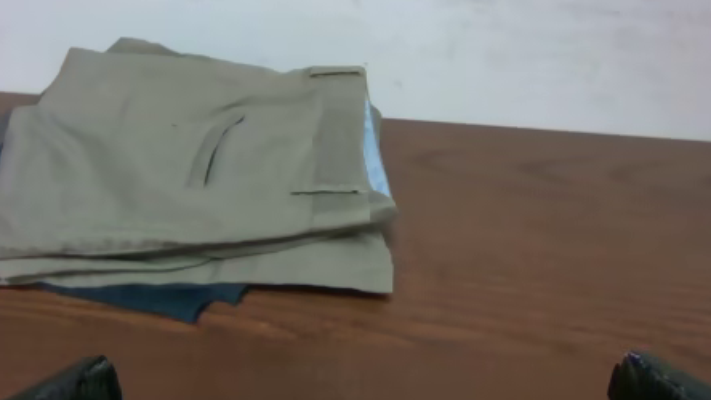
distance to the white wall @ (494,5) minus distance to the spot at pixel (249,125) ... 0.133 m
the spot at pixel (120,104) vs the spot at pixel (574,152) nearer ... the spot at pixel (120,104)
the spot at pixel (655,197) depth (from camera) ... 0.493 m
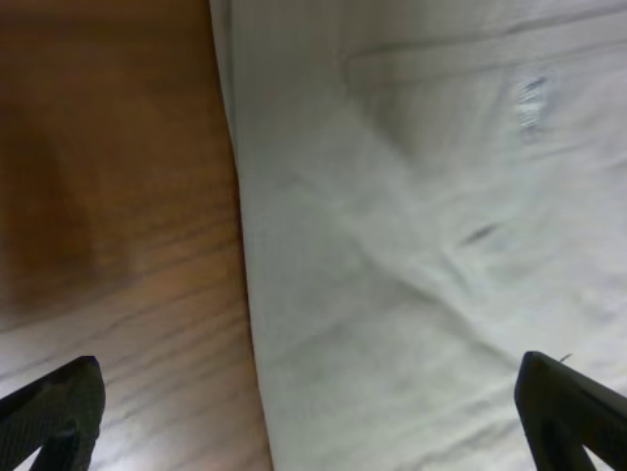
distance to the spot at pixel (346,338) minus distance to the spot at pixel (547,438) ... 0.080 m
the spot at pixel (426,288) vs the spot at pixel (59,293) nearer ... the spot at pixel (59,293)
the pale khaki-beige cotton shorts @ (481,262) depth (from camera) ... 0.170 m
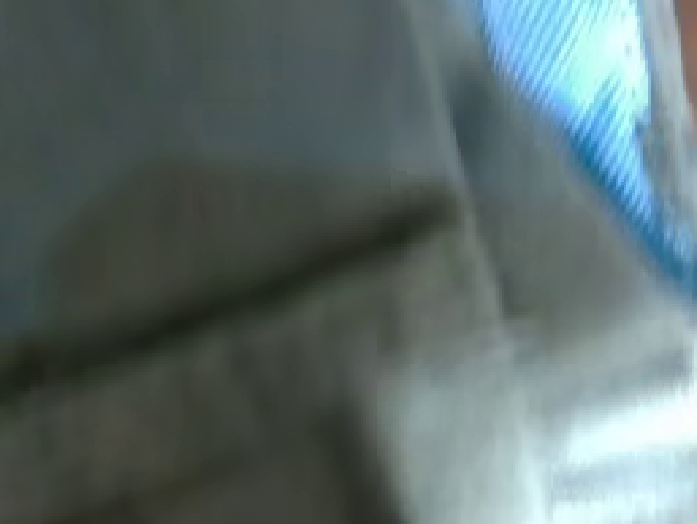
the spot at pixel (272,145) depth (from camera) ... 0.093 m
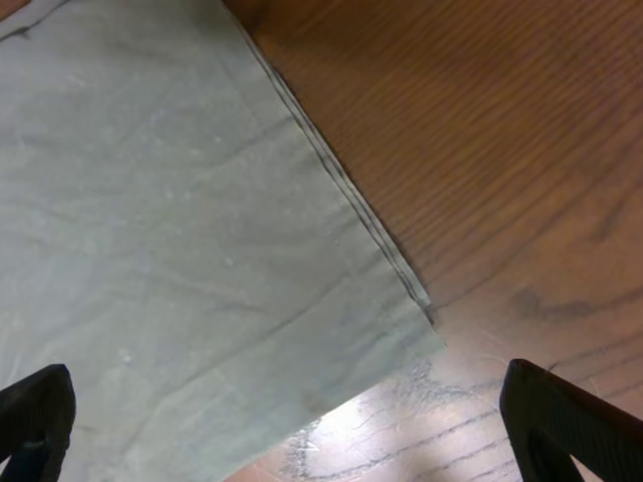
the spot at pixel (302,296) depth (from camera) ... 0.249 m
